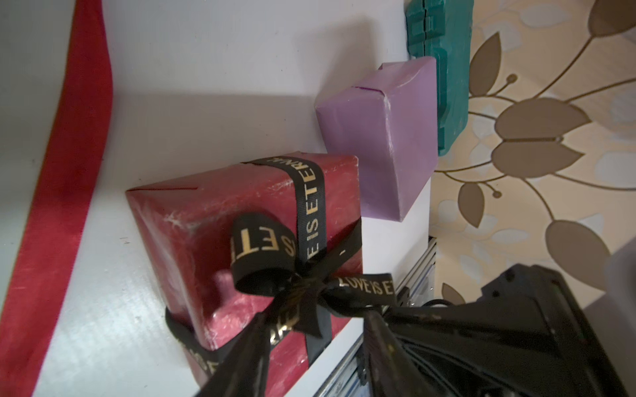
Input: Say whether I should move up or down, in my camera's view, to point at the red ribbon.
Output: Up
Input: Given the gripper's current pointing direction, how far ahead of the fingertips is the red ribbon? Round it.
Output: 5 cm
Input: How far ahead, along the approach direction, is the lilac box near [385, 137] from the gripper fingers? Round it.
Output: 14 cm
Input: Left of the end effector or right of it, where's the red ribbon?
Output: Left
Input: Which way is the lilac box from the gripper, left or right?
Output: Right
